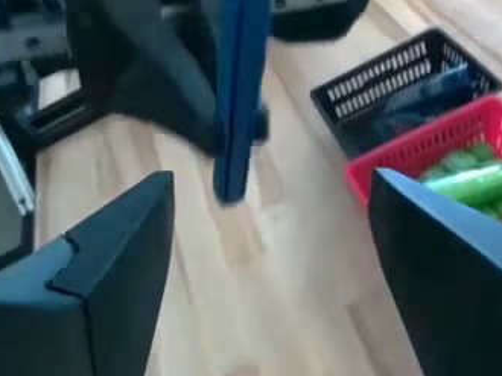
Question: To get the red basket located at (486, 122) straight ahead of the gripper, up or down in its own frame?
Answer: down

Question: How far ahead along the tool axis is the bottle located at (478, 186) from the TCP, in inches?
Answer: 10.2

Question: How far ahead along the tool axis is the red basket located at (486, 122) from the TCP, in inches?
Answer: 12.9

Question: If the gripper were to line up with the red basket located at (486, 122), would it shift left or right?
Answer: right

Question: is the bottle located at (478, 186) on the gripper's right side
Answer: Yes

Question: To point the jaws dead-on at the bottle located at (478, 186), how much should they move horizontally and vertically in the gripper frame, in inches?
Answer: 7.3 to the right / 5.4 down

